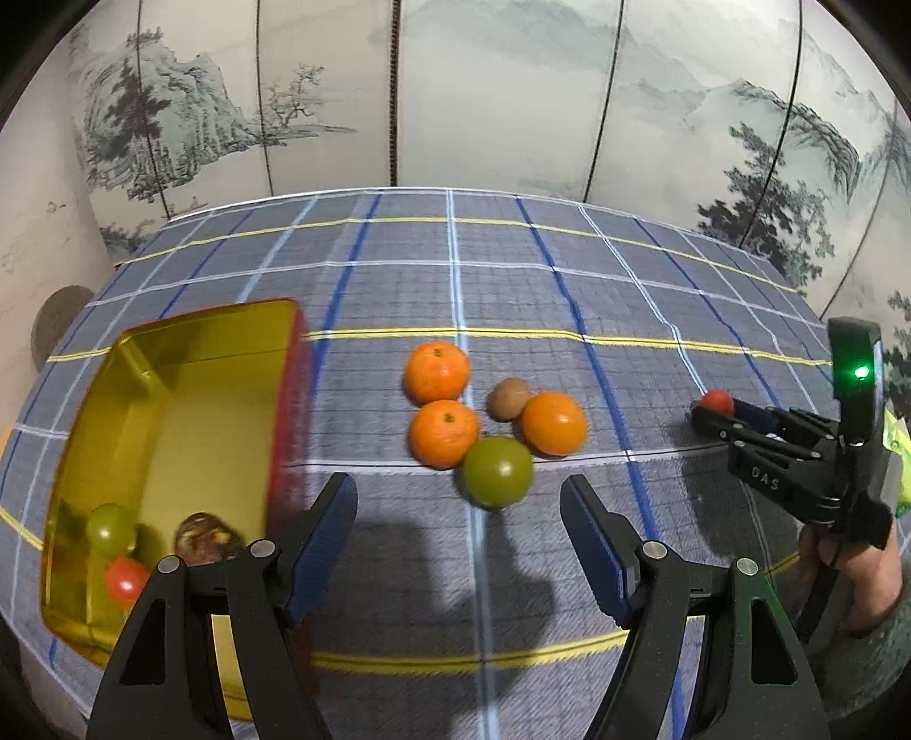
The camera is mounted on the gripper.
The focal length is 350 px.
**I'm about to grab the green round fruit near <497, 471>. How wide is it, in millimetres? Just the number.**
37

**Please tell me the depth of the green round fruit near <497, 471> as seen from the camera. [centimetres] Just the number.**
16.1

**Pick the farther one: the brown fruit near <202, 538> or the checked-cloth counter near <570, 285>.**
checked-cloth counter

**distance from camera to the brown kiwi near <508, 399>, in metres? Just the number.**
0.204

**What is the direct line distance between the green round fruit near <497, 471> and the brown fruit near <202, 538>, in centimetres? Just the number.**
15.2

